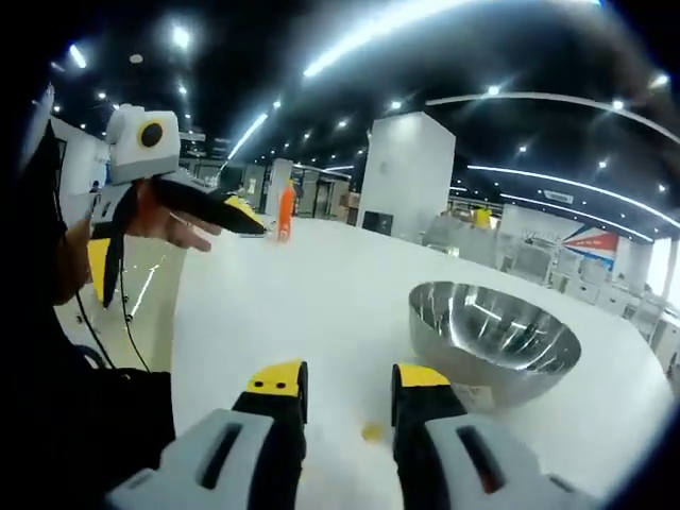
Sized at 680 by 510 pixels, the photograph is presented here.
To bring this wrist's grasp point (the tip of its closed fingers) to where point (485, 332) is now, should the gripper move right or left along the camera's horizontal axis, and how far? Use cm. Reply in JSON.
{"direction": "right", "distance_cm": 15.1}

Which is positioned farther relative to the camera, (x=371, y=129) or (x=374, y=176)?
(x=371, y=129)

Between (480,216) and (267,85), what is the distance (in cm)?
372.9

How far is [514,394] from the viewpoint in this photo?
10.2 cm

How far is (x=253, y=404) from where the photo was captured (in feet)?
0.208

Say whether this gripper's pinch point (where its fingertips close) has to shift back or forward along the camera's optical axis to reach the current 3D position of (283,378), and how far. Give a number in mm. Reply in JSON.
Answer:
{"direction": "back", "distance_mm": 43}

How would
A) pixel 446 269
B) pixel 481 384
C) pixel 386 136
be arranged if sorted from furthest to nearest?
pixel 386 136 > pixel 446 269 > pixel 481 384

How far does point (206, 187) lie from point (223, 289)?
218mm

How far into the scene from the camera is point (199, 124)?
4.001 meters

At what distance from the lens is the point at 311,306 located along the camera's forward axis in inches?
13.76

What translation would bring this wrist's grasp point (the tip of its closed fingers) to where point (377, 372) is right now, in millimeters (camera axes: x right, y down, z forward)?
(18, 68, 88)

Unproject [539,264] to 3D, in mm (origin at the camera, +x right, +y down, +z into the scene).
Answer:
(1824, 72, 1591)

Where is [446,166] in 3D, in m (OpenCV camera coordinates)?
(1.611, -1.504, 3.274)

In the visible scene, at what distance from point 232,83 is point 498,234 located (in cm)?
445.8

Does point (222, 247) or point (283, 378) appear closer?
point (283, 378)

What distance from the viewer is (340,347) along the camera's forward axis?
0.827ft

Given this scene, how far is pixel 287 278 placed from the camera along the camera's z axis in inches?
17.63

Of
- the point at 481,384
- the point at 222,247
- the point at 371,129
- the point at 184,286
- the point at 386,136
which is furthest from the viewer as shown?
the point at 371,129

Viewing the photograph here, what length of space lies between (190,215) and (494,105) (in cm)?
358.8

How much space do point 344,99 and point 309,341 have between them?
3.878 meters

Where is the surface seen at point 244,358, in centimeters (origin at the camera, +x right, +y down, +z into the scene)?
(-10.9, 10.6, 19.8)

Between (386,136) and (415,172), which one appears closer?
(415,172)

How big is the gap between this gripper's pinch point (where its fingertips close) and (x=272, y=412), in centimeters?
7.7

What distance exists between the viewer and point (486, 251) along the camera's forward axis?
6.475 feet

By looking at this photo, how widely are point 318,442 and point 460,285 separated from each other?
0.250 metres

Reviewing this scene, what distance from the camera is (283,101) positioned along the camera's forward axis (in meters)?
3.228

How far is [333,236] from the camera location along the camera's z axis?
1.127 meters
